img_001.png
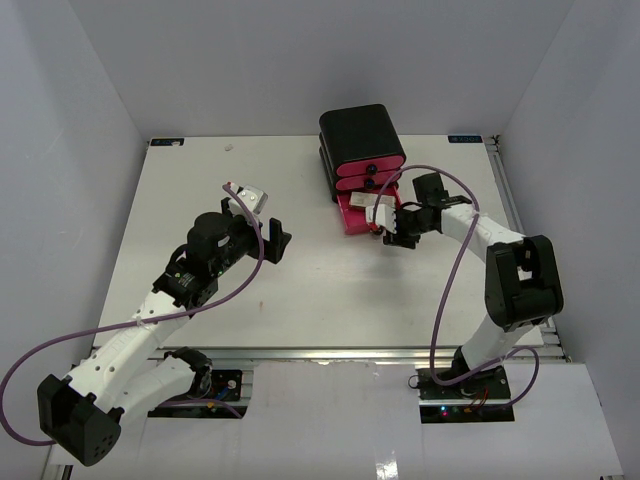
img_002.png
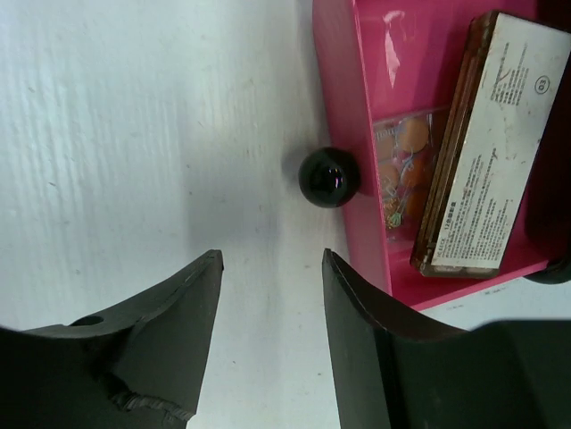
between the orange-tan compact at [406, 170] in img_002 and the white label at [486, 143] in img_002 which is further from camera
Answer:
The orange-tan compact sits farther back.
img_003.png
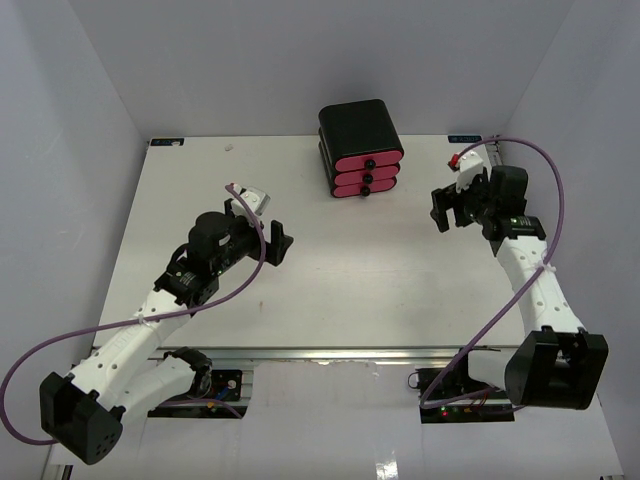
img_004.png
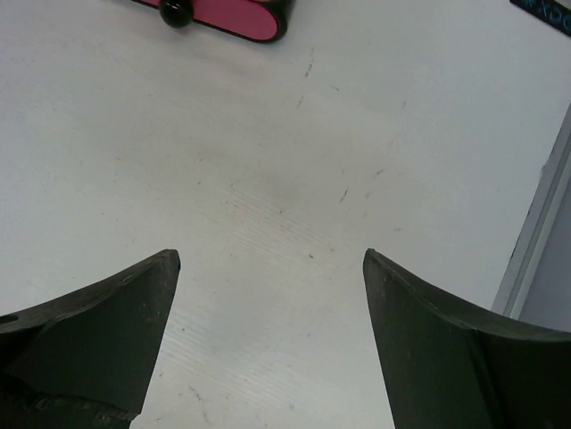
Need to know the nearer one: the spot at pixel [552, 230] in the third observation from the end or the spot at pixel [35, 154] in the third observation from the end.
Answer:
The spot at pixel [35, 154] in the third observation from the end.
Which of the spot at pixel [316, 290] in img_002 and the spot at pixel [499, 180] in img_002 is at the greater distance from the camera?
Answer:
The spot at pixel [316, 290] in img_002 is further away.
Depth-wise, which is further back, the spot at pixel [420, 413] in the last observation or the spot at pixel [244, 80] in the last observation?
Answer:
That would be the spot at pixel [244, 80] in the last observation.
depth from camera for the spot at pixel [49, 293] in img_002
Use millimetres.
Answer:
173 millimetres or so.
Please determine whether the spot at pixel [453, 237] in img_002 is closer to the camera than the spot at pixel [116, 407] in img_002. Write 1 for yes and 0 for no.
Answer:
0
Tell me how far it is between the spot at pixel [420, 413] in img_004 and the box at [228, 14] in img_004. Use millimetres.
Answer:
They're about 334 millimetres apart.
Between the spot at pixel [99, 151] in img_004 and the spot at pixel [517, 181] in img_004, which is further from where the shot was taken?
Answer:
The spot at pixel [517, 181] in img_004 is farther.
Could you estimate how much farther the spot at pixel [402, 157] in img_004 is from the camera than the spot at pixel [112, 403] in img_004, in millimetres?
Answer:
The gap is 264 millimetres.
